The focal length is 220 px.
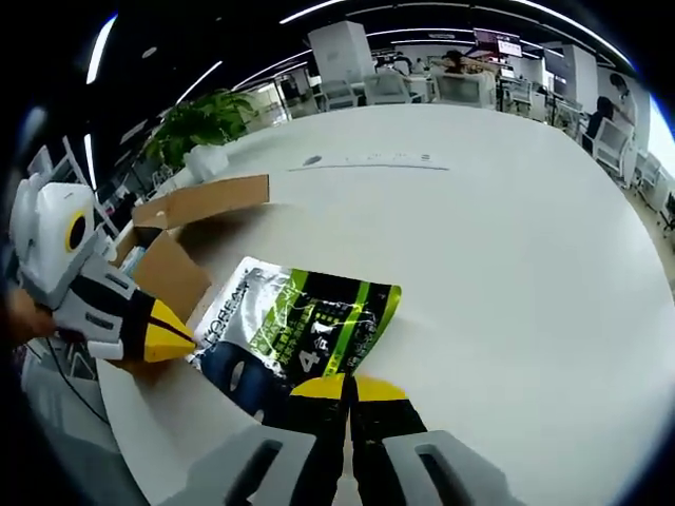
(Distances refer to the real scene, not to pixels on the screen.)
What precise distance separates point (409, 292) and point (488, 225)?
0.375 feet

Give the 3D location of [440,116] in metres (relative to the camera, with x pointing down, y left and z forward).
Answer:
(-0.433, -0.258, 0.473)

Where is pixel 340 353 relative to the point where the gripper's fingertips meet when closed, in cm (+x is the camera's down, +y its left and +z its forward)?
(-0.4, 1.6, 0.4)

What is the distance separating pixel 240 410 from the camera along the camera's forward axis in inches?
5.09

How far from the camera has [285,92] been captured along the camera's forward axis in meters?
4.531

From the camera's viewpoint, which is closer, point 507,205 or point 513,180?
point 507,205

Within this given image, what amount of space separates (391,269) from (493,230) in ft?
0.366

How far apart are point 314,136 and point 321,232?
449 mm

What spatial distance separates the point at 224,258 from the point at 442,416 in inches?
11.15

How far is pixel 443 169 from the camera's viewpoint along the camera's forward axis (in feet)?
0.891

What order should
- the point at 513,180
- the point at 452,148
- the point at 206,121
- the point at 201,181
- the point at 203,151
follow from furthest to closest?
the point at 201,181, the point at 203,151, the point at 206,121, the point at 452,148, the point at 513,180

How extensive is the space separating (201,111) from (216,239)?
1.484 feet

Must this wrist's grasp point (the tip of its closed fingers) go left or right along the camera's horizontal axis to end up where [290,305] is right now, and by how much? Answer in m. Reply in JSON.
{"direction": "left", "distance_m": 0.054}

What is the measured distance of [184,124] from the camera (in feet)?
1.339

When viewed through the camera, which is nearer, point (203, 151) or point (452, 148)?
point (452, 148)

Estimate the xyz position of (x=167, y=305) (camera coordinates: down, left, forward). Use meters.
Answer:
(0.036, 0.192, 0.177)

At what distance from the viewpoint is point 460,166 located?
268mm

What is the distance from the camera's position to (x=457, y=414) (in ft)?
0.328

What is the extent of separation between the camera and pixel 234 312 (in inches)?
6.54

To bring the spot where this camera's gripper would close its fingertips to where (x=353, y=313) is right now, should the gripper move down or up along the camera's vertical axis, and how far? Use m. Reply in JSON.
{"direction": "up", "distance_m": 0.028}

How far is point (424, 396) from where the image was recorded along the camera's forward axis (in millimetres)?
114

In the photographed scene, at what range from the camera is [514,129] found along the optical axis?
1.191 ft

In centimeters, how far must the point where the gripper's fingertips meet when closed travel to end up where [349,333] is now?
2.1

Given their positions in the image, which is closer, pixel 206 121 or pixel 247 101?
pixel 206 121

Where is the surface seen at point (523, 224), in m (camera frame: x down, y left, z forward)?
(-0.049, -0.183, 0.176)

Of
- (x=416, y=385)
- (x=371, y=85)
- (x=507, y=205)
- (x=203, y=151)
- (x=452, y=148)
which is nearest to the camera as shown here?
(x=416, y=385)

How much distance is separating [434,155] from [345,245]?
0.231 meters
